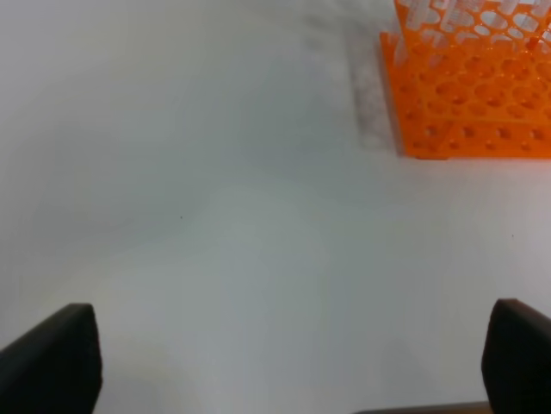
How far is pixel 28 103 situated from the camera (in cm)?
42.6

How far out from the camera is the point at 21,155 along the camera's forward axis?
0.396 metres

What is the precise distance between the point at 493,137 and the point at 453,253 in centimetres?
13.1

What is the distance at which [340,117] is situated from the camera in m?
0.493

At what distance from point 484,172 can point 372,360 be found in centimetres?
22.4

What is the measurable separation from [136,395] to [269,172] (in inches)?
7.94

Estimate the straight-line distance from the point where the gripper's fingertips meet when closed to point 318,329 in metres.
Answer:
0.249

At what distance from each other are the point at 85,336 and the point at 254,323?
259 mm

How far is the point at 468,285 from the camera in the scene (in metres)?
0.411

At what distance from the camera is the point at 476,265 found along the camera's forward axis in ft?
1.387

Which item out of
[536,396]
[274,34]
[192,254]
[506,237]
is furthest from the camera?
[274,34]

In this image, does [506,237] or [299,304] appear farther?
[506,237]

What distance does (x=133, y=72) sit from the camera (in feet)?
1.548

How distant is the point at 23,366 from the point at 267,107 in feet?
1.348

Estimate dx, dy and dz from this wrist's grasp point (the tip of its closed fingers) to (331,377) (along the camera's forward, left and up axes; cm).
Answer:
(22.5, -3.0, -8.1)

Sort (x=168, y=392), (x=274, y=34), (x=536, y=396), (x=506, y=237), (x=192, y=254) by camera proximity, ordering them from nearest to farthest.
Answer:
1. (x=536, y=396)
2. (x=168, y=392)
3. (x=192, y=254)
4. (x=506, y=237)
5. (x=274, y=34)

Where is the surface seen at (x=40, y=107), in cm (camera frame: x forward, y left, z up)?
(42.6, 19.4, 8.3)

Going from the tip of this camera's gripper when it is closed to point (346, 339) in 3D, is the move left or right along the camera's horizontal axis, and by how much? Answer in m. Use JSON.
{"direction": "right", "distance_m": 0.043}

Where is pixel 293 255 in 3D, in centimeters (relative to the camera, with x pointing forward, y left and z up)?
(39.6, -0.9, -3.5)

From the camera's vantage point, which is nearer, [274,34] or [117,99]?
[117,99]

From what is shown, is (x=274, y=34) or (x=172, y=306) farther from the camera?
(x=274, y=34)

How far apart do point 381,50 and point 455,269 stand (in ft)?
0.867

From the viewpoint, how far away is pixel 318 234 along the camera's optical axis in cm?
41.2

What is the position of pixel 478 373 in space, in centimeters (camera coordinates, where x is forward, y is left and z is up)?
(10.9, -4.1, -3.4)

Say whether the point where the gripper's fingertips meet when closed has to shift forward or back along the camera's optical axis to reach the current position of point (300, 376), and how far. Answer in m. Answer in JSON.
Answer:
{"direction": "forward", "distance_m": 0.221}

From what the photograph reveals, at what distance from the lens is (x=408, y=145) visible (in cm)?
48.3

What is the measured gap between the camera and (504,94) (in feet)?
1.600
